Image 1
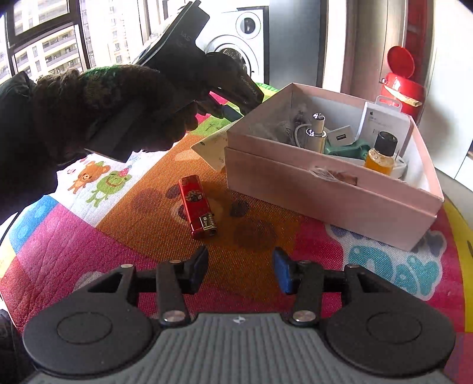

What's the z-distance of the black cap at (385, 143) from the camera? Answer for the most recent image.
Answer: 156mm
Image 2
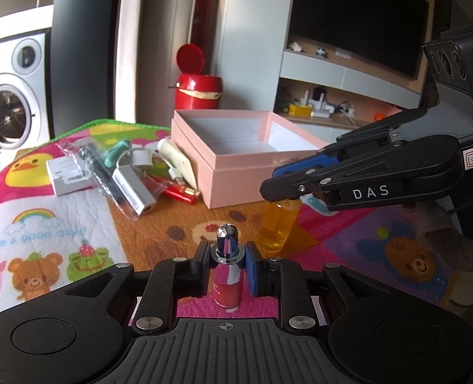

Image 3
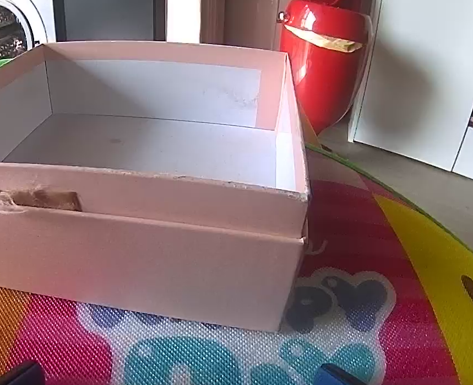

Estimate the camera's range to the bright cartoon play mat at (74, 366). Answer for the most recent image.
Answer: 139mm
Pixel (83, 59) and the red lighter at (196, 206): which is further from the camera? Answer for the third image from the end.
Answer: pixel (83, 59)
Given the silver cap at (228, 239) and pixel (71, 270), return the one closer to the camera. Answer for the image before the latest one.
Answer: the silver cap at (228, 239)
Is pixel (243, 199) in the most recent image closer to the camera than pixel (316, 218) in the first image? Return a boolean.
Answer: true
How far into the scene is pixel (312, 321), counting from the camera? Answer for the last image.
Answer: 172mm
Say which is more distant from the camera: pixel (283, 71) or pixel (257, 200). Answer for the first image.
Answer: pixel (283, 71)
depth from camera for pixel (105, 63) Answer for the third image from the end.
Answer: 1532mm
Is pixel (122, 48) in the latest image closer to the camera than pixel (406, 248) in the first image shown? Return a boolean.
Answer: false
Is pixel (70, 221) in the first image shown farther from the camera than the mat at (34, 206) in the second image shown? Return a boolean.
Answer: false
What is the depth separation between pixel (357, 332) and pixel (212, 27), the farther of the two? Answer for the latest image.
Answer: 1011mm
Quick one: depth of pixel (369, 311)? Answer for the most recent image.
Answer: 179mm
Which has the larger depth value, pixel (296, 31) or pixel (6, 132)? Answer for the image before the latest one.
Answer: pixel (296, 31)
